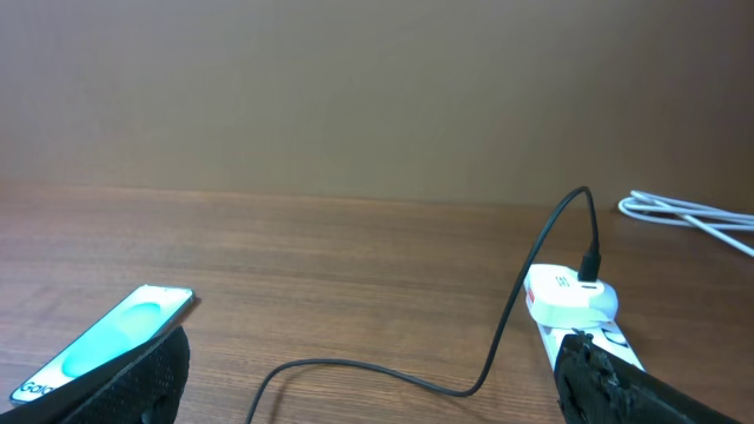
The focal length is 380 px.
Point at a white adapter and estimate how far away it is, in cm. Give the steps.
Position in the image: (571, 305)
Edges: (541, 334), (617, 306)
Apparent span = sqrt((617 - 541)^2 + (334 - 306)^2) = 81 px
True span ≈ 6.7 cm
Depth = focal length * true span / apparent span = 380 * 6.7 / 81 = 31.4 cm
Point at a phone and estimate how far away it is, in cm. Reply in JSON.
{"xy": [150, 307], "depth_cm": 38.2}
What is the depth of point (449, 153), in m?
0.609
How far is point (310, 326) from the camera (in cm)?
37.1
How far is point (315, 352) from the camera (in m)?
0.340
